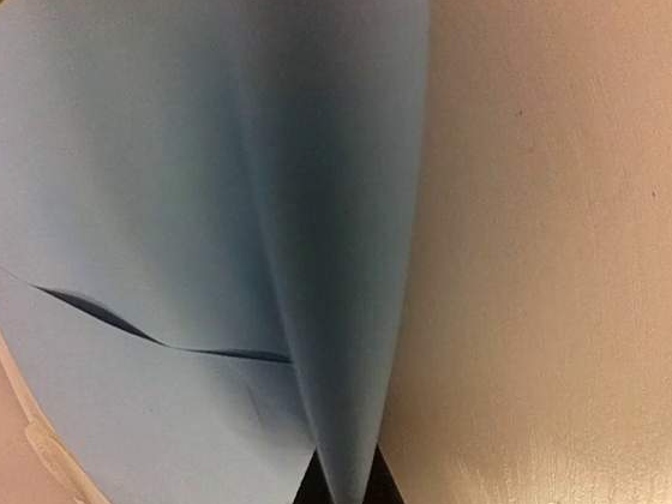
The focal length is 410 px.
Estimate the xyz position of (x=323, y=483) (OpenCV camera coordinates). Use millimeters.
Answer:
(-3, 45, 72)

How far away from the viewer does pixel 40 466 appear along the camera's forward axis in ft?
1.697

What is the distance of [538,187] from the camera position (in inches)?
2.61

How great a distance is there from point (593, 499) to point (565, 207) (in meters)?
0.073

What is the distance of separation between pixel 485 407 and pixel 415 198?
4.9 cm

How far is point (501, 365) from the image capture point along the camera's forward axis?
0.261 feet

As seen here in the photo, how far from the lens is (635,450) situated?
6.7cm

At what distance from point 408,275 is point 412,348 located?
18 millimetres

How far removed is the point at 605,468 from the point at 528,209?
0.063 meters

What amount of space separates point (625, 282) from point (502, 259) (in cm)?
2.4

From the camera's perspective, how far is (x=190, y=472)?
0.161m

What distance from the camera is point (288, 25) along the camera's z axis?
0.074 metres

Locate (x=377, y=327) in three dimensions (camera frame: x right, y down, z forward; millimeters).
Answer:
(9, 16, 85)

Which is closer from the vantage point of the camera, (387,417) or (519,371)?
(519,371)

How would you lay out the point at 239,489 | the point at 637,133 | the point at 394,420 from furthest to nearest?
the point at 239,489, the point at 394,420, the point at 637,133

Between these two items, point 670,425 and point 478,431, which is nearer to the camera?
point 670,425

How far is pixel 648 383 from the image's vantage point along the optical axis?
0.063 metres

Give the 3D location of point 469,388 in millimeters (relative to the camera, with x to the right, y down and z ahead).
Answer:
(29, 30, 85)

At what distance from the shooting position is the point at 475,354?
8.2 centimetres

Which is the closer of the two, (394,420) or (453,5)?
(453,5)

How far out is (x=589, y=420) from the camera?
71 millimetres

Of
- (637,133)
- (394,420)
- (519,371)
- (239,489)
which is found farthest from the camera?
(239,489)

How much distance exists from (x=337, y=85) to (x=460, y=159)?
2.6 centimetres
